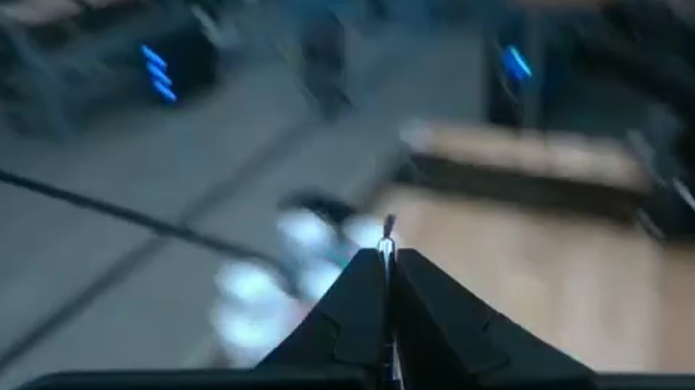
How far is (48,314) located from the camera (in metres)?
1.78

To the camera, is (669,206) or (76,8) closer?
(669,206)

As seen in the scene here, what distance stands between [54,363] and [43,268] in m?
0.58

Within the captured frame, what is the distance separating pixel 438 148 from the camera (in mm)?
739

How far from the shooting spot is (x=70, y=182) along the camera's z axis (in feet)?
8.64

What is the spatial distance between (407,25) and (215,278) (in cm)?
305.4

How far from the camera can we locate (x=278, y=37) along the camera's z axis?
4124mm

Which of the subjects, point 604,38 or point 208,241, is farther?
point 208,241

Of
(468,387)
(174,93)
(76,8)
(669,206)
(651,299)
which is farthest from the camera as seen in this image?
(174,93)

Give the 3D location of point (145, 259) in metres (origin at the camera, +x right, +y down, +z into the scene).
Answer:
(-0.807, 0.258, 1.982)

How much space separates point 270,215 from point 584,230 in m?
1.70

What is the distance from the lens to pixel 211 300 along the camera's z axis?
1.74 m

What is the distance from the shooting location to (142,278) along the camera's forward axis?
188.3 cm

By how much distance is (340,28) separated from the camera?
111.01 inches

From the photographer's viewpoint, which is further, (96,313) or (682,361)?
(96,313)

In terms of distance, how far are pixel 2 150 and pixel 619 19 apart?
3560mm

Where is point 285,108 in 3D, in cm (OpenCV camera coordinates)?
(-38.8, -54.2, 311.2)

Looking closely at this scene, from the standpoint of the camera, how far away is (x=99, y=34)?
3038mm

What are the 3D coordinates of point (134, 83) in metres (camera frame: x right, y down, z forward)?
(-1.565, -0.825, 3.630)

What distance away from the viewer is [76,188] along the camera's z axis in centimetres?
255.7

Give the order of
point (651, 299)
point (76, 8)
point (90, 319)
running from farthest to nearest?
point (76, 8)
point (90, 319)
point (651, 299)

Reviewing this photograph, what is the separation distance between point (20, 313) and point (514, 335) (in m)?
2.16

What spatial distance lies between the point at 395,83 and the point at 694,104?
282.2 cm
